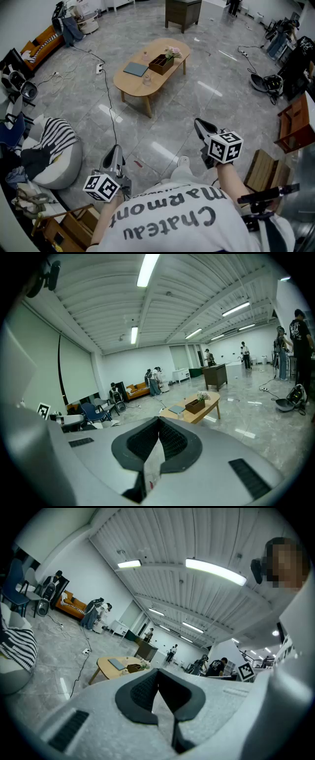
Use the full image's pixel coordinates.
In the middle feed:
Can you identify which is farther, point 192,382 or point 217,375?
point 192,382

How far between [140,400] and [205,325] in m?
5.277

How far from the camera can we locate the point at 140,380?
13.955 ft

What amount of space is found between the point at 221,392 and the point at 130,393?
3708mm

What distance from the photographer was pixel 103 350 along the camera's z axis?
3.341 m

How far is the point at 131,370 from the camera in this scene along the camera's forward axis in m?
4.075

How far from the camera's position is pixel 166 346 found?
493.4cm

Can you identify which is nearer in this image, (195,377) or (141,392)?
(141,392)

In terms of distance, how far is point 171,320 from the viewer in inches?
99.59

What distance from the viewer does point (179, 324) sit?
114.19 inches

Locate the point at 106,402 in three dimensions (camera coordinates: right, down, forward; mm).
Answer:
(-1765, 734, 2121)

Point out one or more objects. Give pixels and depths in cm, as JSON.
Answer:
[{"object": "table", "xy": [213, 398], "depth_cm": 97.9}]

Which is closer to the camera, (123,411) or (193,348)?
(123,411)

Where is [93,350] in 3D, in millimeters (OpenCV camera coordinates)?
(-2769, -1255, 2400)

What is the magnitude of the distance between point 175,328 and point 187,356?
8.815ft

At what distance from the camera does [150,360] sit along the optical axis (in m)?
4.493

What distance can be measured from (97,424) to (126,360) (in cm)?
351.0

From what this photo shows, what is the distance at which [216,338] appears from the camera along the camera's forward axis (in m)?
4.572
